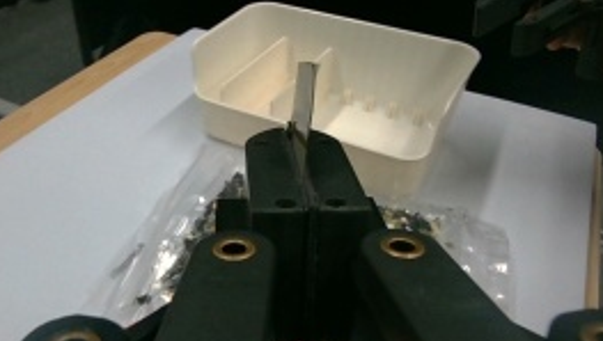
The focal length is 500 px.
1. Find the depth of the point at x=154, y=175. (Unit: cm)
44.4 centimeters
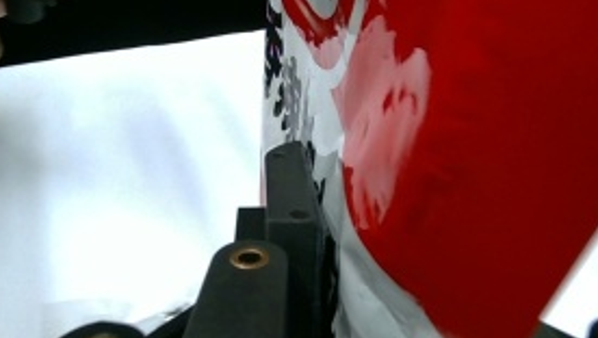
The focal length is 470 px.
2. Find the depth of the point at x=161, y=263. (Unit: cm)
33.9 centimeters
